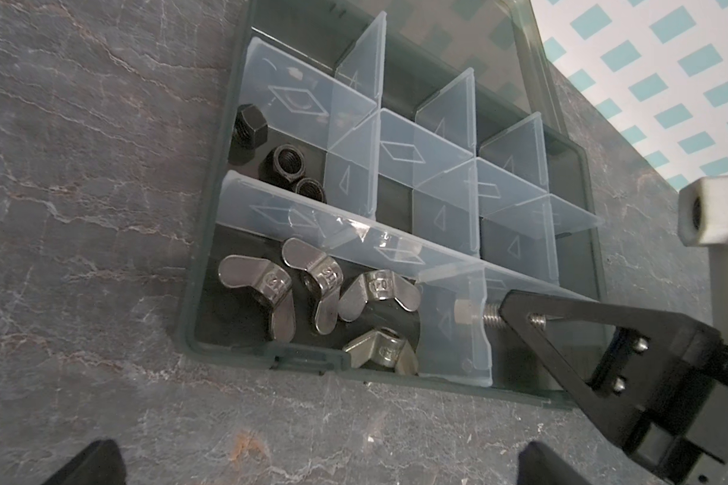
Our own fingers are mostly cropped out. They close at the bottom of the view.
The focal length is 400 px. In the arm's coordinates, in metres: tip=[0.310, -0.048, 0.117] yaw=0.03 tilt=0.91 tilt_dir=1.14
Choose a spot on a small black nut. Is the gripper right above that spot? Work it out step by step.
Small black nut: at (249, 133)
Where the gripper would land: (193, 427)
Offset right in the image ≈ 0.012 m
Offset up in the image ≈ 0.137 m
Image right, in the arm's axes = (cos(yaw), sin(yaw)) = (cos(0.03), sin(0.03)) = (1.000, 0.030)
Image up, in the arm's axes = (-sin(yaw), cos(yaw)) = (-0.030, 1.000)
Move = offset right * image right + offset up * image up = 0.012 * (1.000, 0.030) + 0.137 * (-0.030, 1.000) = (0.008, 0.137) m
Goal = tip + move = (0.310, -0.048) + (0.008, 0.137) = (0.318, 0.089) m
Length of the move = sqrt(0.008^2 + 0.137^2) = 0.137 m
Lined up (within 0.02 m)? 0.137 >= 0.02, so no
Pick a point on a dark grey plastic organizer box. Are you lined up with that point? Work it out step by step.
Dark grey plastic organizer box: at (447, 163)
Where the gripper would land: (193, 427)
Offset right in the image ≈ 0.135 m
Offset up in the image ≈ 0.140 m
Image right, in the arm's axes = (cos(yaw), sin(yaw)) = (cos(0.03), sin(0.03)) = (1.000, 0.030)
Image up, in the arm's axes = (-sin(yaw), cos(yaw)) = (-0.030, 1.000)
Move = offset right * image right + offset up * image up = 0.135 * (1.000, 0.030) + 0.140 * (-0.030, 1.000) = (0.131, 0.144) m
Goal = tip + move = (0.310, -0.048) + (0.131, 0.144) = (0.441, 0.096) m
Length of the move = sqrt(0.131^2 + 0.144^2) = 0.195 m
Lined up (within 0.02 m)? 0.195 >= 0.02, so no
